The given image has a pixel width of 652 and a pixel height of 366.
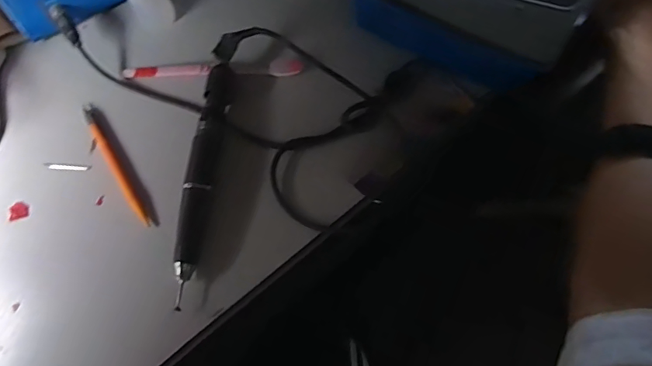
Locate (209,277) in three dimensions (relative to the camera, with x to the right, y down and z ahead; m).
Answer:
(-0.093, 0.076, 0.371)

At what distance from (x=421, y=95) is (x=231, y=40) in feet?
0.58

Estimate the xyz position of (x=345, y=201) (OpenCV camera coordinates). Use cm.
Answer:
(1.6, 1.6, 39.0)

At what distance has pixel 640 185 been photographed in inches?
13.05

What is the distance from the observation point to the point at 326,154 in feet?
1.32

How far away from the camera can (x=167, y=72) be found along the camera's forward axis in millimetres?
438

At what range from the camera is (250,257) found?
1.235ft

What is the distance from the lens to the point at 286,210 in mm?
391

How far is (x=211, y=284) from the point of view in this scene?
0.37 meters

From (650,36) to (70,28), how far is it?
526 mm

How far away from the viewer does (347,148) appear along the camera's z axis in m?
0.40

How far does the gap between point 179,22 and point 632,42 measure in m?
0.42

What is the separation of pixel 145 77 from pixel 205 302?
22.1 centimetres

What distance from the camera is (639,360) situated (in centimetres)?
25.9

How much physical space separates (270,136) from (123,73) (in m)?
0.16

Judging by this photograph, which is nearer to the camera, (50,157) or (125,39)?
(50,157)

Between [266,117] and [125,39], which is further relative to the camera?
[125,39]

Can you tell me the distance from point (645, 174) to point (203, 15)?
0.41 meters

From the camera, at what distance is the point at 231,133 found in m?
0.41

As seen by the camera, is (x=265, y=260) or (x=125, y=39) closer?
(x=265, y=260)

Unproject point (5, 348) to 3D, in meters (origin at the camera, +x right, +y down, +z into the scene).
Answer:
(-0.249, 0.129, 0.359)
